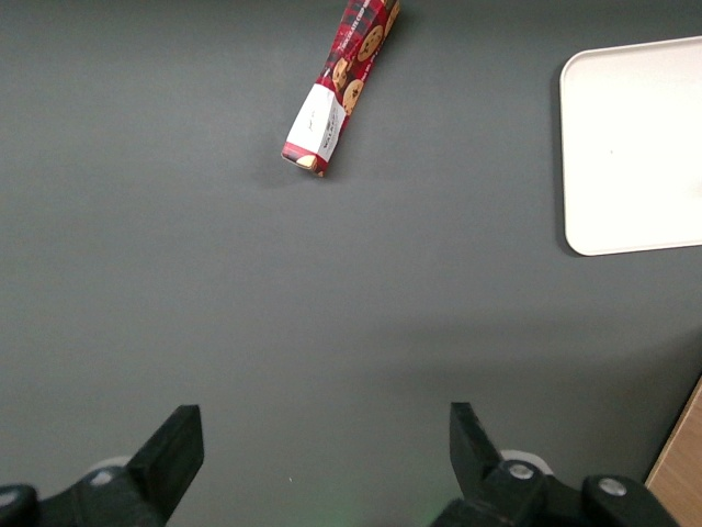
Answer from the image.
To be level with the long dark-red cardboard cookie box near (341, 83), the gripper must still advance 0.375 meters.
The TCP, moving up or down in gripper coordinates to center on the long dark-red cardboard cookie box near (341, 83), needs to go 0.211 meters up.
